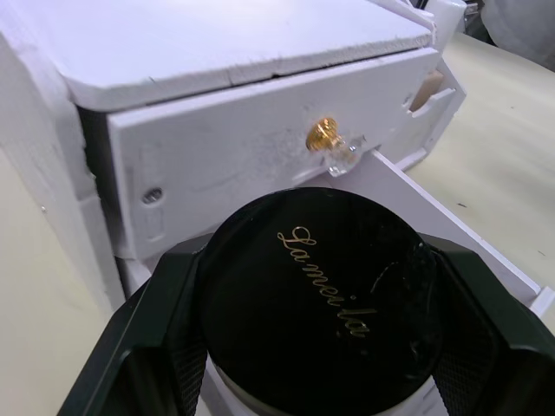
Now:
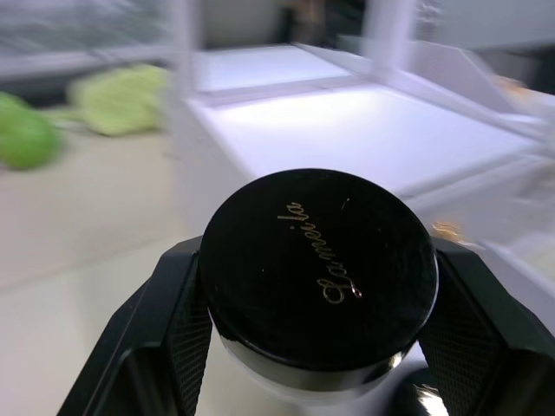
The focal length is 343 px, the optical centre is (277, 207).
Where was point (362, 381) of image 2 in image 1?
on the gripper
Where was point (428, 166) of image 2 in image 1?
[315, 45]
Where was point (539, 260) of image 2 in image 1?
[423, 182]
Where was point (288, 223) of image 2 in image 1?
moved
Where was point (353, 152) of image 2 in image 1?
[212, 19]
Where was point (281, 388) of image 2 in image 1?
moved
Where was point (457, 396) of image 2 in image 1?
on the gripper
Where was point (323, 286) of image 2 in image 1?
on the gripper
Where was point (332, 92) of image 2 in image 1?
out of view
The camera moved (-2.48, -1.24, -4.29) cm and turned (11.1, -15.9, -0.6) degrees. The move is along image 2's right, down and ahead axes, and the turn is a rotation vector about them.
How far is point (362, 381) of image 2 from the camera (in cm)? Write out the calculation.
Same point in image 1: it moves with the camera, so can't triangulate
Estimated depth ≈ 6.3 cm
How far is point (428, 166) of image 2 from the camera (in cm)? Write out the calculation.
Same point in image 1: (315, 45)
Lens distortion: small
Without the rotation = (315, 45) rotated by (-11.1, 15.9, 0.6) degrees = (412, 113)
Parallax in y = 113 - 166 = -53 px
Pixels from centre = 113 - 207 = -94 px
Depth = (focal length * move down - pixels from centre * move ahead) / parallax = (343 * (-1.24) - (-94) * (-4.29)) / (-53) = (-425.32 - 403.26) / (-53) = -828.58 / (-53) = 15.6 cm
